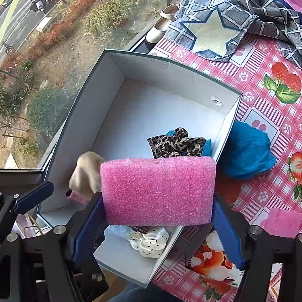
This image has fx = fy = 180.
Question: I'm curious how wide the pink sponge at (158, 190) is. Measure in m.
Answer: Roughly 0.041 m

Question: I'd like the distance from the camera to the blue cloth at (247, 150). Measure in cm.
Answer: Roughly 22.4 cm

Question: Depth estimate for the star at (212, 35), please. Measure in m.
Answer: Roughly 0.275 m

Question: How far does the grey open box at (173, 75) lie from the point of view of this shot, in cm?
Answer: Roughly 23.5 cm

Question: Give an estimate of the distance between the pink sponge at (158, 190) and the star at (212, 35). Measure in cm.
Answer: Roughly 31.4 cm

